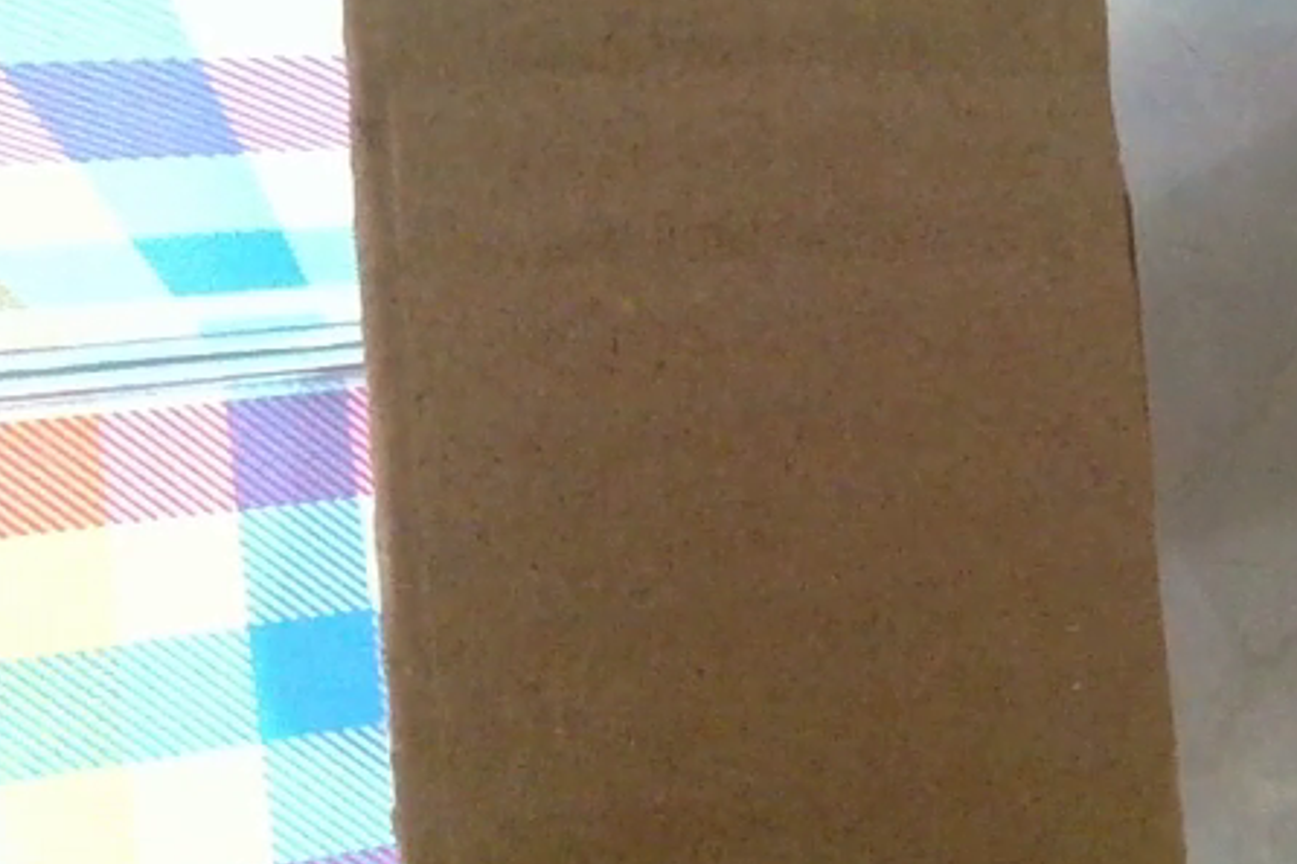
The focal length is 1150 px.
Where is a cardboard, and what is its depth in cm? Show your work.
Location: (783, 749)
Edge pixels: (388, 583), (1151, 529)
Size in pixels = √((1151 − 388)² + (583 − 529)²) = 765 px
Actual size ≈ 5.2 cm
Depth = focal length × actual size ÷ size in pixels = 1150 × 5.2 ÷ 765 = 7.8 cm
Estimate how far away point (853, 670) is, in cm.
7.7
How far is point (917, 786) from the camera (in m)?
0.078
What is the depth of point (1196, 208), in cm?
22.1
